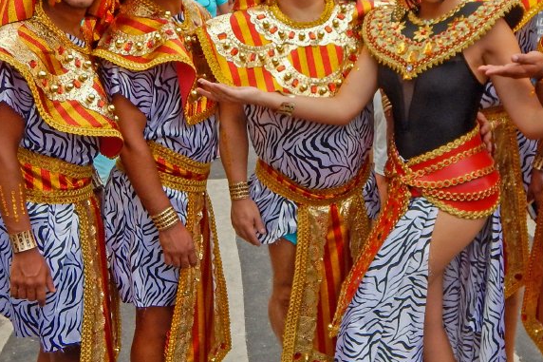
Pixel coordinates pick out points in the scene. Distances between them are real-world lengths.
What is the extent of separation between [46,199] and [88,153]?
0.67 feet

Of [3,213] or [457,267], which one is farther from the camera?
[457,267]

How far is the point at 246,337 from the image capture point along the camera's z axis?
428 cm

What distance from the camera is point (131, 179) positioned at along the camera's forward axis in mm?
2772

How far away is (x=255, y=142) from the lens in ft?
10.2

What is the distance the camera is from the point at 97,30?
2.76 metres

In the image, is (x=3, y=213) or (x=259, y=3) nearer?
(x=3, y=213)

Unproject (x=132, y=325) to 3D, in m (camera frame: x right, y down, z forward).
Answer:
(-0.79, 0.82, 4.48)

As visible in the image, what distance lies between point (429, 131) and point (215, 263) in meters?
1.06

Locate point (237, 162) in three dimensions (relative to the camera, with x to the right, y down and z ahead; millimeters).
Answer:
(-131, -71, 3050)

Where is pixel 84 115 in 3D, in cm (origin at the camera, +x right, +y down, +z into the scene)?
(-61, -22, 258)

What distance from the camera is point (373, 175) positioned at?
128 inches

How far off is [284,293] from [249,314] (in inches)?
54.9

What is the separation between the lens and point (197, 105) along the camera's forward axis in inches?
117

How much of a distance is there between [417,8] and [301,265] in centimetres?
108

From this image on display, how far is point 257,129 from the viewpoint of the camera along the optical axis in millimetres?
3064

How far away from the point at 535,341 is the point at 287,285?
3.39ft

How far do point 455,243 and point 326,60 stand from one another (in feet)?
2.72

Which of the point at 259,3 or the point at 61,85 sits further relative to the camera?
the point at 259,3

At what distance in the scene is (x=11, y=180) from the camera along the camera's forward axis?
99.5 inches

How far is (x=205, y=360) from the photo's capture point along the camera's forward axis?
318 cm
